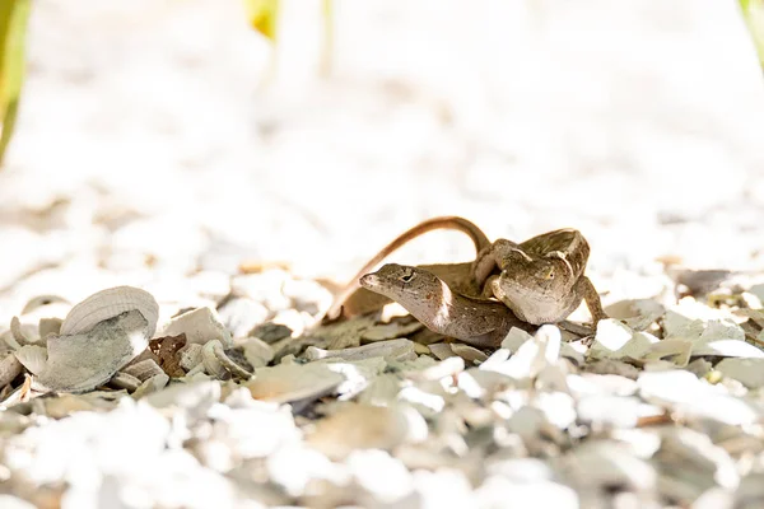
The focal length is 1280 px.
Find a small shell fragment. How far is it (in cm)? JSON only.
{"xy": [367, 351], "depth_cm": 29.2}
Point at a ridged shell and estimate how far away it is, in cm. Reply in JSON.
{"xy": [111, 309], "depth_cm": 29.1}
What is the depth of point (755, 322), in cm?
31.2
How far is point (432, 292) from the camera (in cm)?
29.2
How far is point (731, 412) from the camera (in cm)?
23.9
